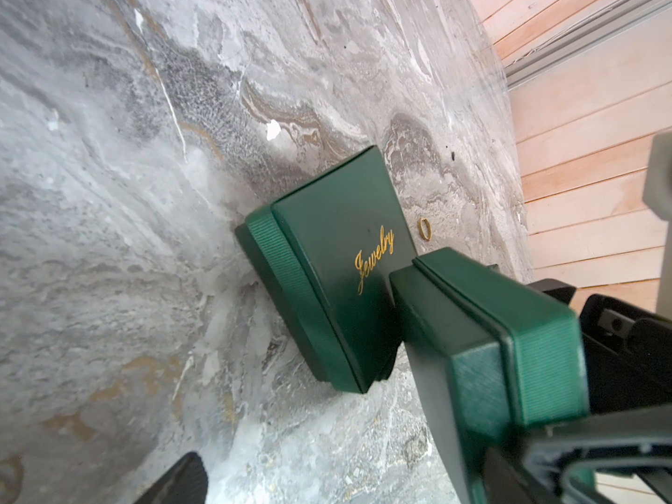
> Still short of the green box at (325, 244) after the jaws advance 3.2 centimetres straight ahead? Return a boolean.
true
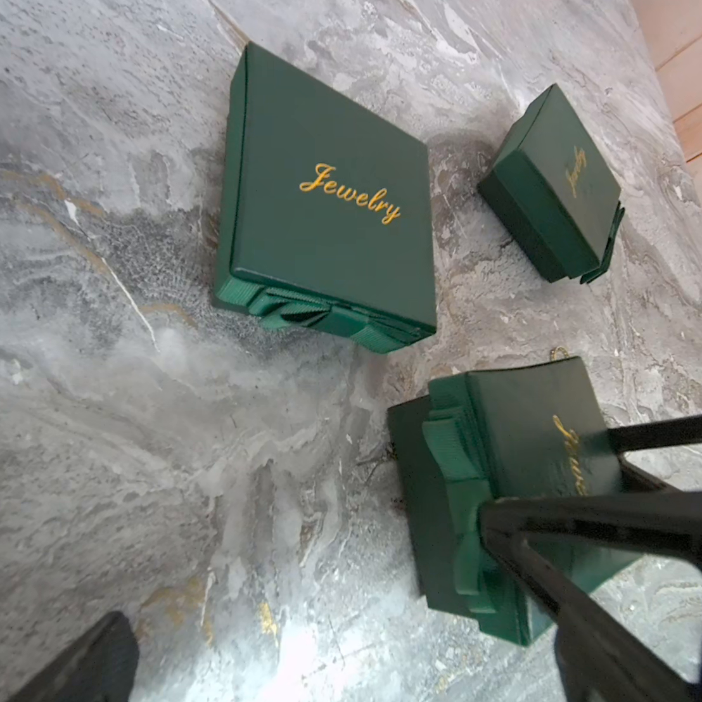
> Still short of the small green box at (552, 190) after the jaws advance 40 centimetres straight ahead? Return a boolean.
false
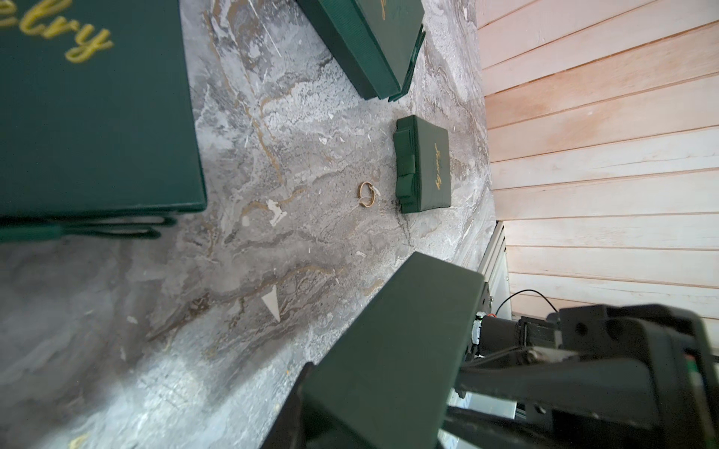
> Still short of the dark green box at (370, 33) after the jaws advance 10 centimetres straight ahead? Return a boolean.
true
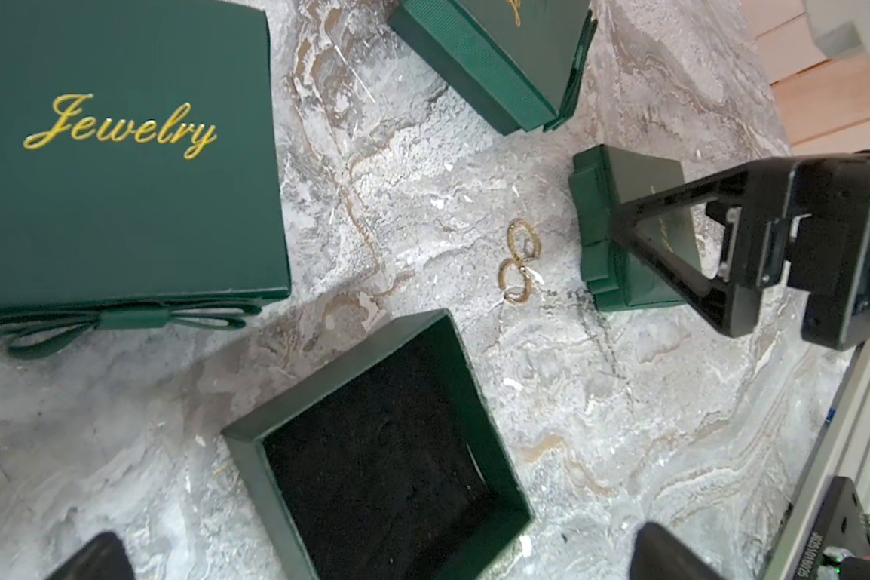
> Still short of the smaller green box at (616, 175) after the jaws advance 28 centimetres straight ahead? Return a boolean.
false
